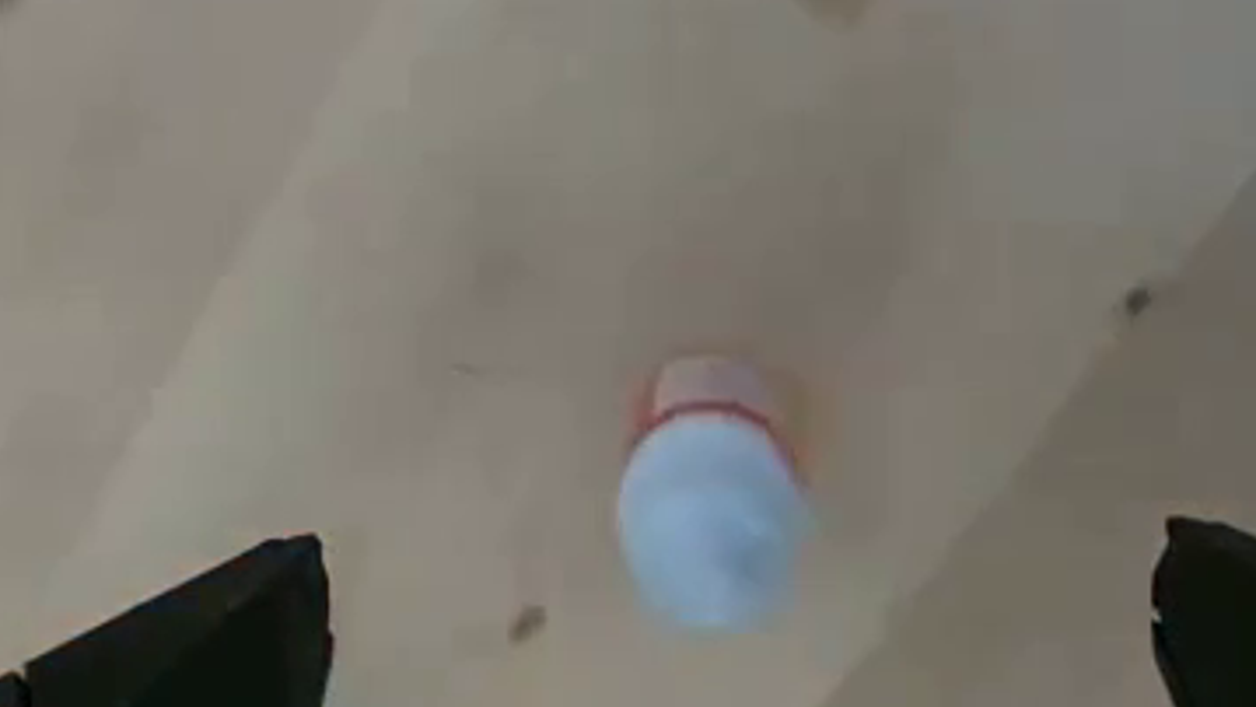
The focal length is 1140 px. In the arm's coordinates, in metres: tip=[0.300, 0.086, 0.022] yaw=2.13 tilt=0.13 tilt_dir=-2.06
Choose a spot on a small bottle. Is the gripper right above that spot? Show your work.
Small bottle: pixel (715, 519)
Where the gripper would land: (732, 547)
Offset right in the picture ≈ -0.001 m
Offset up in the picture ≈ 0.002 m
Picture right, in the arm's axes = (cos(yaw), sin(yaw)) = (cos(2.13), sin(2.13)) = (-0.531, 0.848)
Picture up, in the arm's axes = (-sin(yaw), cos(yaw)) = (-0.848, -0.531)
Move = offset right * picture right + offset up * picture up = -0.001 * (-0.531, 0.848) + 0.002 * (-0.848, -0.531) = (-0.001, -0.002) m
Goal = tip + move = (0.300, 0.086) + (-0.001, -0.002) = (0.299, 0.084) m
Length of the move = sqrt((-0.001)^2 + (-0.002)^2) = 0.002 m
Lined up (within 0.02 m)? 0.002 < 0.02, so yes
